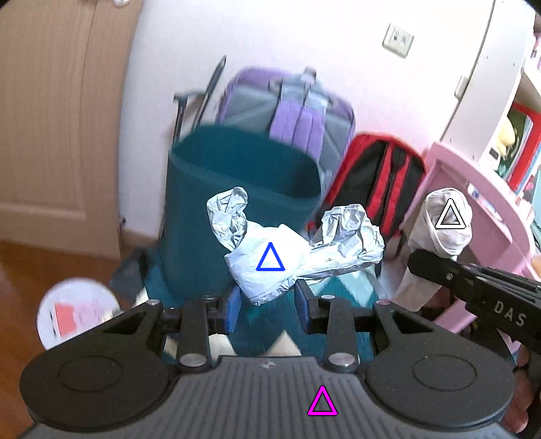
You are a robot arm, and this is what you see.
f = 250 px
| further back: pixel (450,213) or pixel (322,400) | pixel (450,213) |
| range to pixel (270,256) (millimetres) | 134 |
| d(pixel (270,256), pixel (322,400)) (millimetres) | 91 |
